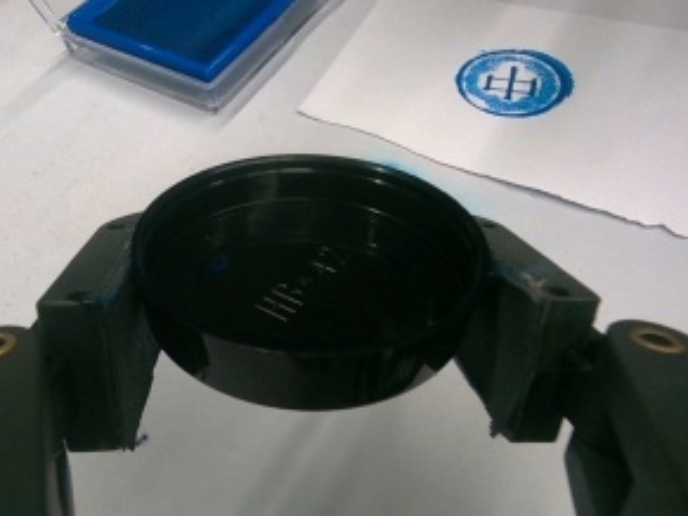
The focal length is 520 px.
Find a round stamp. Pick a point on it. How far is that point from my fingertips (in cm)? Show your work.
Where the fingertips would meet: pixel (294, 262), depth ≈ 10.8 cm
Round stamp: pixel (514, 81), depth ≈ 20.1 cm
Forward = object depth - fingertip depth = 20.1 - 10.8 = 9.3 cm
Right of the fingertips ≈ 9.1 cm
Down from the fingertips ≈ -7.5 cm
Total distance = √(forward² + right² + down²) = √(9.3² + 9.1² + (-7.5)²) = 15.0 cm
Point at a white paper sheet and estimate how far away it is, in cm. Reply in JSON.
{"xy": [625, 150], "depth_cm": 17.8}
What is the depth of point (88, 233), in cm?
18.2
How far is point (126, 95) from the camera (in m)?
0.22
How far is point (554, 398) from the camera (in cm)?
6.7
